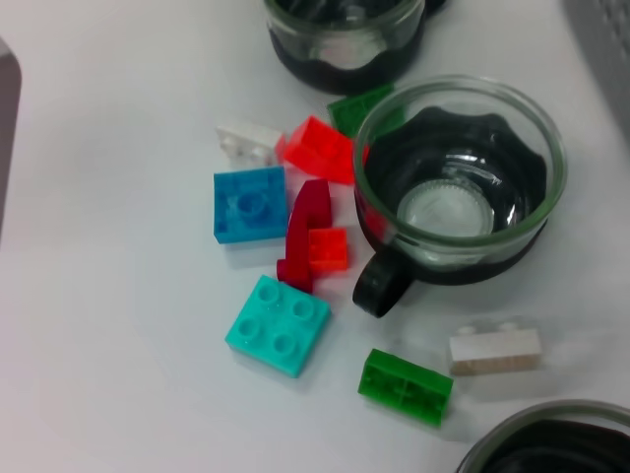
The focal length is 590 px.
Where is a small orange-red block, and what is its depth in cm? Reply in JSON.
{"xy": [328, 249], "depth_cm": 24.5}
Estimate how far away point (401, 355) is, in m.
0.232
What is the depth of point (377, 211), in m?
0.207
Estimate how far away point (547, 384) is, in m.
0.222
